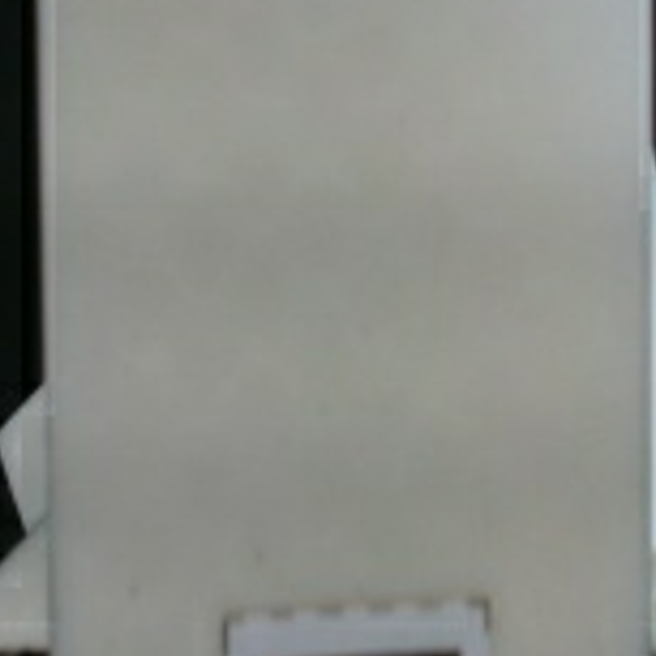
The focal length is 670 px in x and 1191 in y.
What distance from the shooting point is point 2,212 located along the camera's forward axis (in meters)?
0.238

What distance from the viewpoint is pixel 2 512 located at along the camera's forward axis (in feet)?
0.787

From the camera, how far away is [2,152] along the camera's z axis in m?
0.237

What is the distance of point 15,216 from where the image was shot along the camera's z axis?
0.237m
